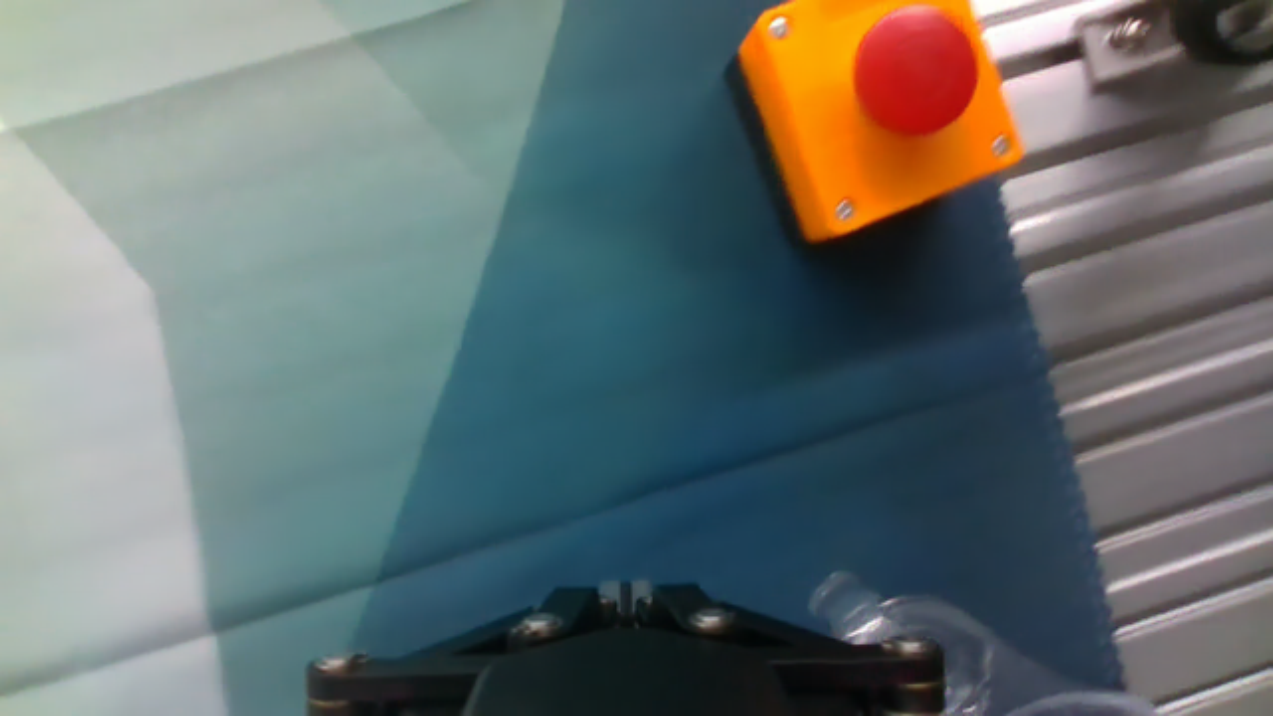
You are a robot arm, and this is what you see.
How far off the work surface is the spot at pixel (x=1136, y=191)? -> 0.0 cm.
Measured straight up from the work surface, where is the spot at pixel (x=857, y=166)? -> 6.5 cm.
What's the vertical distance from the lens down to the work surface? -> 36.4 cm.
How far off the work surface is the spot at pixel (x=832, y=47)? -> 6.4 cm.
